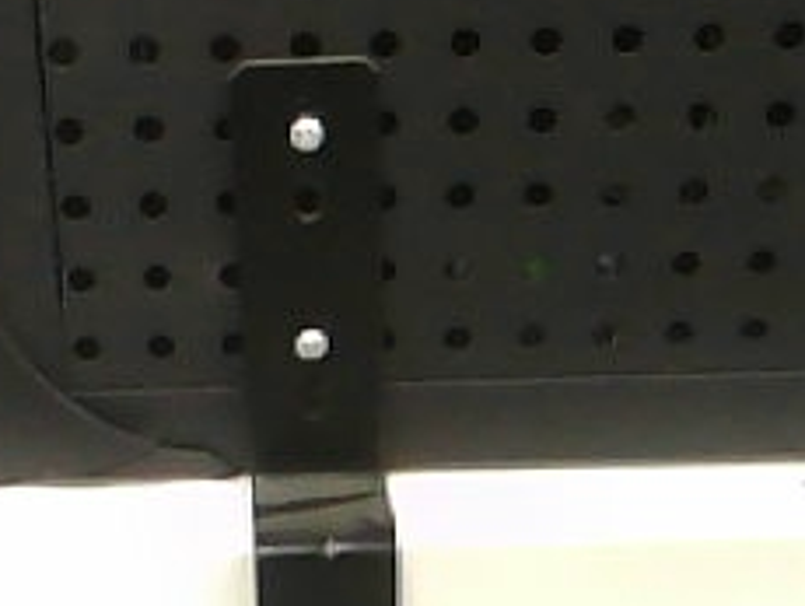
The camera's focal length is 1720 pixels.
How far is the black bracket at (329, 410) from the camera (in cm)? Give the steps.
Actual span ~ 2.8 cm
Endpoints: (250, 414), (379, 408)
Span in the image = sqrt((379 - 250)**2 + (414 - 408)**2) = 129 px
Depth = focal length * actual span / span in the image = 1720 * 2.8 / 129 = 37.3 cm
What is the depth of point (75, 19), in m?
0.34
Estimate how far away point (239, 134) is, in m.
0.35
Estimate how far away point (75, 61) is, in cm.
34.3
